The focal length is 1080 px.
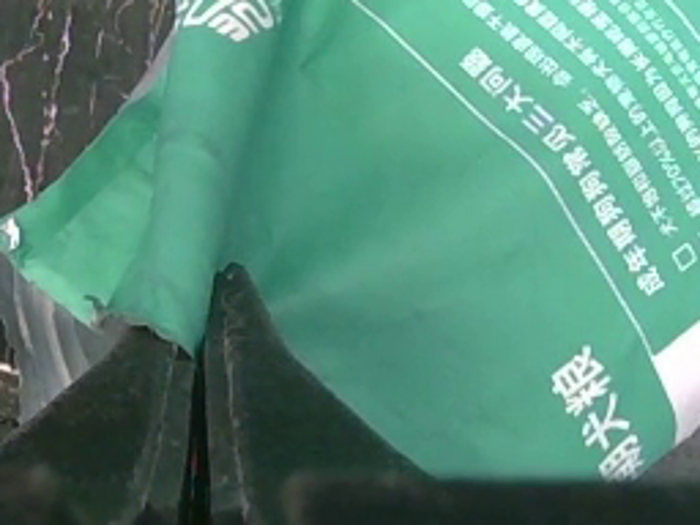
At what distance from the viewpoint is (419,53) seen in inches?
6.90

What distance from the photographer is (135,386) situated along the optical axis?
0.10 metres

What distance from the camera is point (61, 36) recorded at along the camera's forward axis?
427 millimetres

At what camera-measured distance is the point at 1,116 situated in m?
0.44

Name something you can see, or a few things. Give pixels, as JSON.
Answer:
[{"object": "teal-and-white bag", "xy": [542, 110]}]

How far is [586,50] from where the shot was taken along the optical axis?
17.7 centimetres

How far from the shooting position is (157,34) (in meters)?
0.42

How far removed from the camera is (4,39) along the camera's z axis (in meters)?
0.43

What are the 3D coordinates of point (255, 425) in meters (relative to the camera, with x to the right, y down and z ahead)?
(-0.008, 0.013, 0.090)

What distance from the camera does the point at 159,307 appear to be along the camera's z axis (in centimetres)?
12.0
